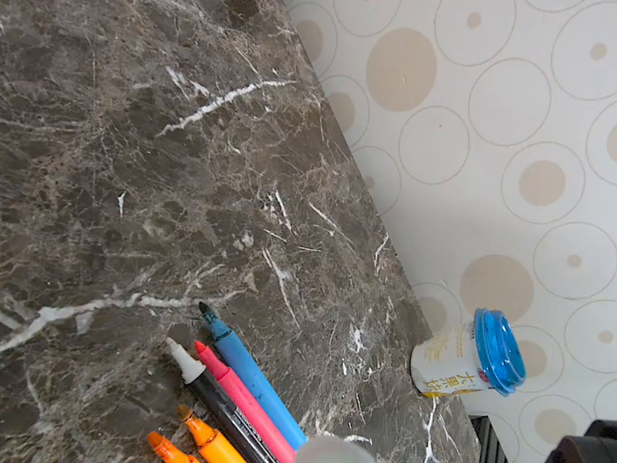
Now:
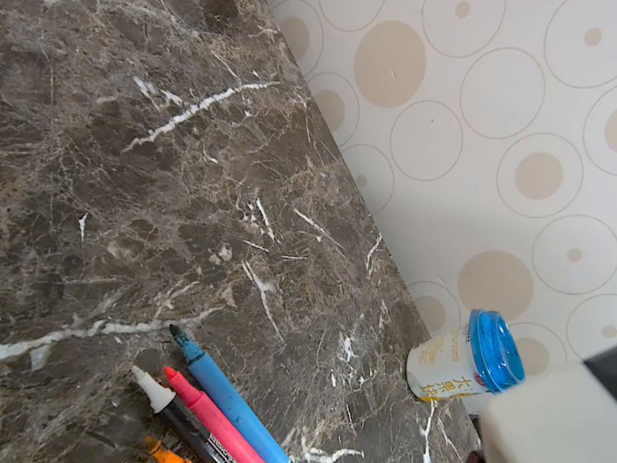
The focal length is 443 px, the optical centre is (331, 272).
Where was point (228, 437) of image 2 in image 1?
[252, 412]
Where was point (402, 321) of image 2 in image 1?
[406, 319]
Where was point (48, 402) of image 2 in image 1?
[91, 365]
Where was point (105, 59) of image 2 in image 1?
[141, 48]
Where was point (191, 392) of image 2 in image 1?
[219, 367]
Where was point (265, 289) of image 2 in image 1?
[283, 277]
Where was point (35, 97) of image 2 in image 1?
[79, 79]
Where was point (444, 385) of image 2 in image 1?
[448, 381]
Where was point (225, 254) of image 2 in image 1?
[248, 240]
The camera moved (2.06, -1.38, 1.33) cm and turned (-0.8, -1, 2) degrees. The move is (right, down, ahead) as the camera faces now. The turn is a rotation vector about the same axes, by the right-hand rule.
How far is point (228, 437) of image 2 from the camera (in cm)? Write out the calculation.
In image 1: (252, 412)
Lens distortion: small, but non-square pixels can throw off triangulation
Depth: about 27.2 cm
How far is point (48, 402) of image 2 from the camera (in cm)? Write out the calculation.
In image 1: (91, 365)
Lens distortion: small, but non-square pixels can throw off triangulation
Depth: about 21.3 cm
